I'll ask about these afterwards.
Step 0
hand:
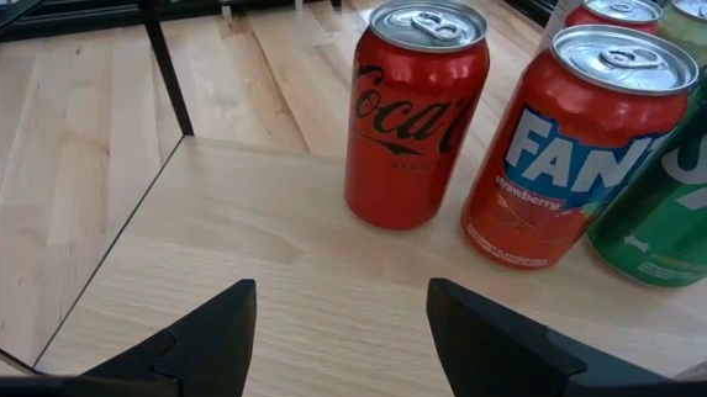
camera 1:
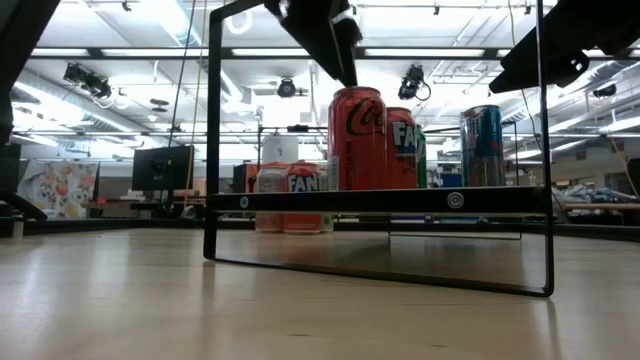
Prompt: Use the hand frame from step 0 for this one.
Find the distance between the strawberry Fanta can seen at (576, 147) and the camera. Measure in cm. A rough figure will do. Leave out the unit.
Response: 17

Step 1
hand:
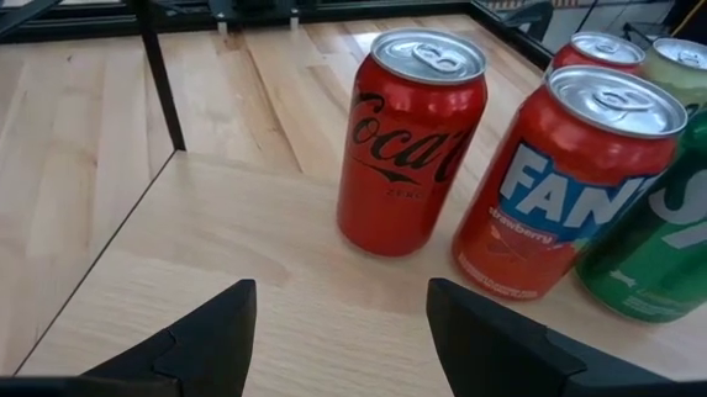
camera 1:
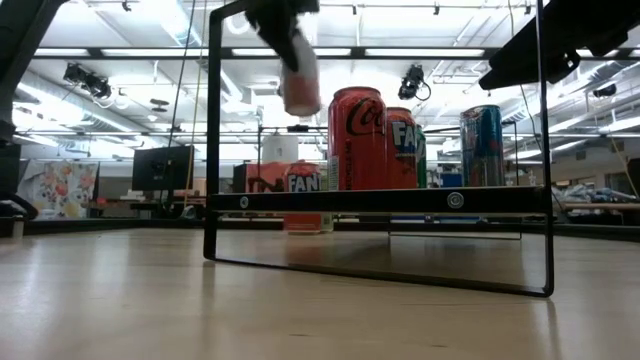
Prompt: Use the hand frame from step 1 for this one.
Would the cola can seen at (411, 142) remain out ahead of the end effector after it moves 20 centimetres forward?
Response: no

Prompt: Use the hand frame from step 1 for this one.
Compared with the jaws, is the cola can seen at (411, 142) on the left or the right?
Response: right

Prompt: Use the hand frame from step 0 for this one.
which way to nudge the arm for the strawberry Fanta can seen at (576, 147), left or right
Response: right

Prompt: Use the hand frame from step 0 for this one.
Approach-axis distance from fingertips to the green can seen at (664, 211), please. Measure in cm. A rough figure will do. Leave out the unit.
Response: 9

